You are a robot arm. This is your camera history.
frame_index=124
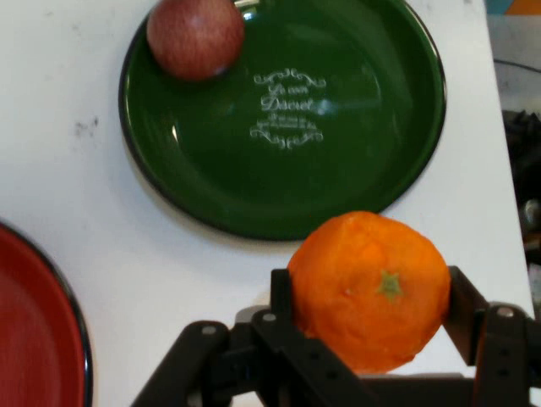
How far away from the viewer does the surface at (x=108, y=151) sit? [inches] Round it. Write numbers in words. fifteen inches
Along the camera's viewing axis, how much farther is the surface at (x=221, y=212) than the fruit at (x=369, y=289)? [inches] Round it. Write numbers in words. seven inches
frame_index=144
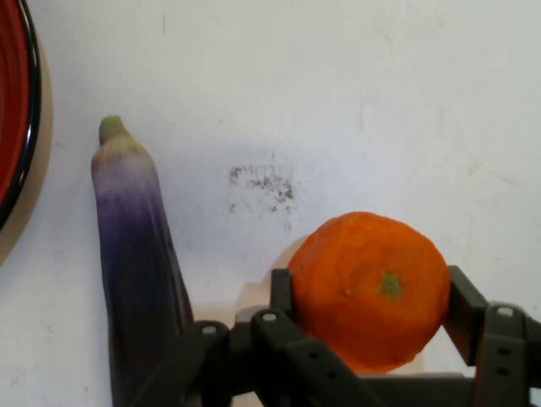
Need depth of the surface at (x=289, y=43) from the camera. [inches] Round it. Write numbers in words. eleven inches
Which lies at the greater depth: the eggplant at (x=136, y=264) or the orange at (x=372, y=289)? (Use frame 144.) the eggplant
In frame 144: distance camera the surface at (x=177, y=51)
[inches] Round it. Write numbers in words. eleven inches
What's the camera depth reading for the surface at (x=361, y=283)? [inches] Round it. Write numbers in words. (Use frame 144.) six inches
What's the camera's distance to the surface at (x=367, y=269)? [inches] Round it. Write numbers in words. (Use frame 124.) six inches
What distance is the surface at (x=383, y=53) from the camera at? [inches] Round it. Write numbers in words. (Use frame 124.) fifteen inches
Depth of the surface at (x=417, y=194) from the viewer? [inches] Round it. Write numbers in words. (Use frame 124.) fourteen inches
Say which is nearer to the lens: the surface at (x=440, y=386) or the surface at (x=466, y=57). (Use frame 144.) the surface at (x=440, y=386)
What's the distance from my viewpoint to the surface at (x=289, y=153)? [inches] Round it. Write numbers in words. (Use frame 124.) fifteen inches
